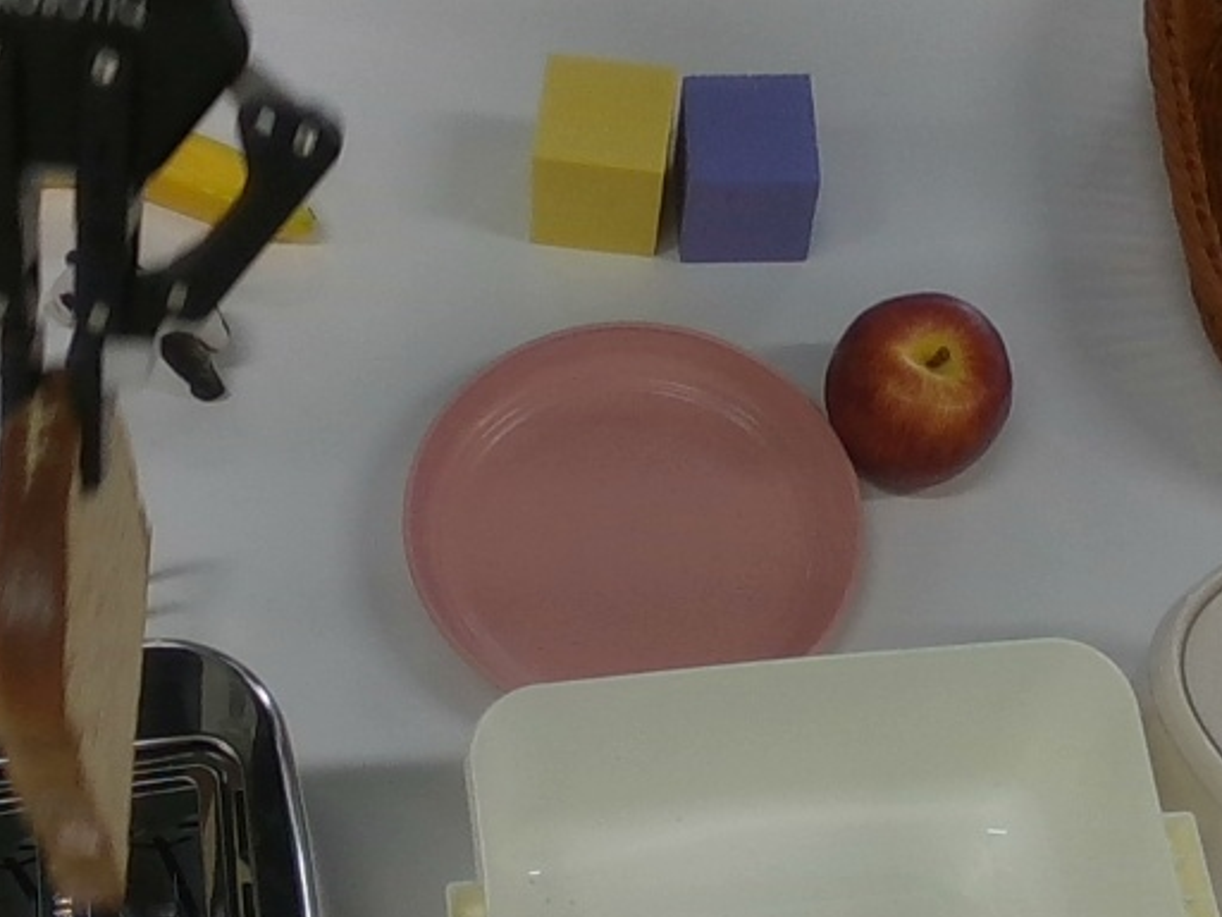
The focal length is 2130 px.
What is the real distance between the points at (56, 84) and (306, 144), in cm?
5.6
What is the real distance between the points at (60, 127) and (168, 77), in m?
0.03
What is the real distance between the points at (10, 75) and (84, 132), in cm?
1.9
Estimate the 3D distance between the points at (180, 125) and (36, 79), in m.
0.03
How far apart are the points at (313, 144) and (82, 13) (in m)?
0.06
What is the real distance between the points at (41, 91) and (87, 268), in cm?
3.9
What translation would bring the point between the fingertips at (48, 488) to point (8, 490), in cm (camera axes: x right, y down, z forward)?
-0.7, 0.1, -1.1
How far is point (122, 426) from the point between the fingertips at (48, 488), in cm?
2.5
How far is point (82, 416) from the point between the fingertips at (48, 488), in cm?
2.5
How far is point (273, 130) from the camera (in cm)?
48.2
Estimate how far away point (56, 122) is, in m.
0.47
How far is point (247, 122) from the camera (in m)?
0.48
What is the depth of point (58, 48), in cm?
46.7
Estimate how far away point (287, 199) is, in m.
0.48
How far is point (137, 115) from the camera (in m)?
0.47
